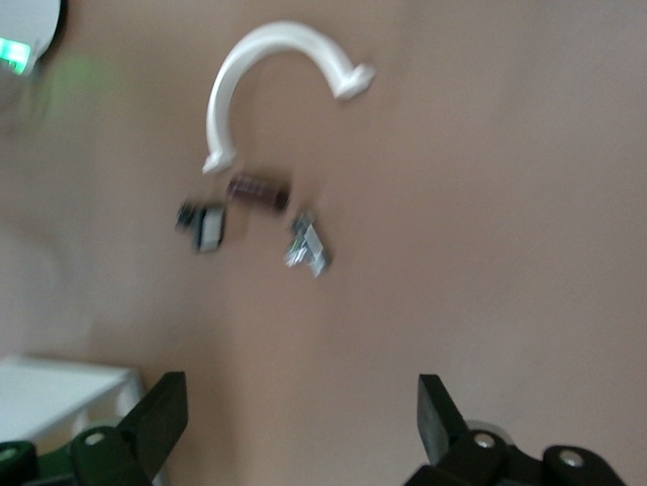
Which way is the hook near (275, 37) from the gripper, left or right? Left
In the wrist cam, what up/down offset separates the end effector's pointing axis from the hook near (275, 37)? 24.2 cm up
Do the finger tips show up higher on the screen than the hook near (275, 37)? No
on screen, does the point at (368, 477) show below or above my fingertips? Below
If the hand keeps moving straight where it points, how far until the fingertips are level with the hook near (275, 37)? 22.9 cm
